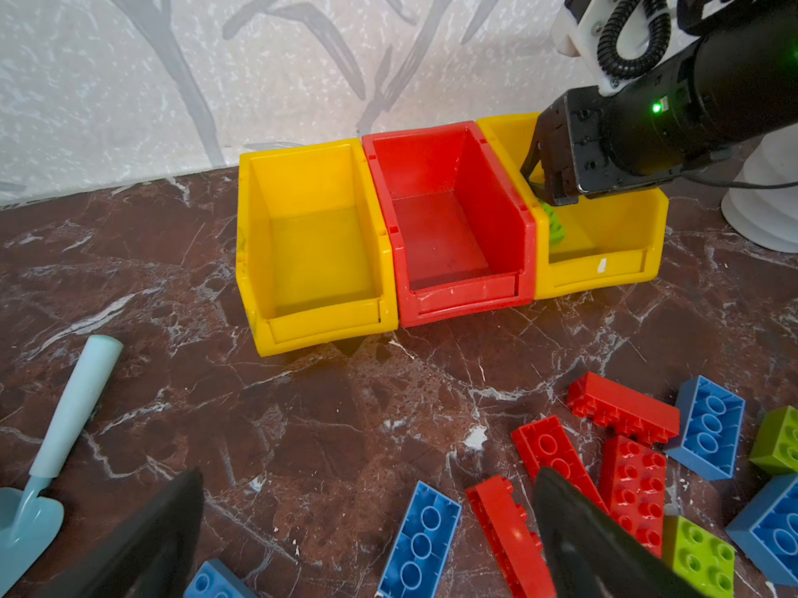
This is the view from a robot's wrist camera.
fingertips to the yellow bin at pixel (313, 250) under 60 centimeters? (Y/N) Y.
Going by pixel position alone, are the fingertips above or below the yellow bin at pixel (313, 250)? In the image, the fingertips are below the yellow bin at pixel (313, 250).
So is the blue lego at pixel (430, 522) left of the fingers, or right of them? Relative to my fingers, the blue lego at pixel (430, 522) is on my right.
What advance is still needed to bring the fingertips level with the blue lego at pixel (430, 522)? The approach-axis offset between the TCP and the blue lego at pixel (430, 522) is 7.4 centimeters.
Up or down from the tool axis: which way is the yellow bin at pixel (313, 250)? To aim directly at the yellow bin at pixel (313, 250), the end effector must shift, in its own frame, down.
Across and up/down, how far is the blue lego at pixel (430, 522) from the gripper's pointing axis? The alignment correction needed for the blue lego at pixel (430, 522) in the gripper's frame is 4.3 centimeters to the right and 14.0 centimeters down.
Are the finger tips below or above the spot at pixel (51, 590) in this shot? The finger tips appear above the spot at pixel (51, 590) in the shot.
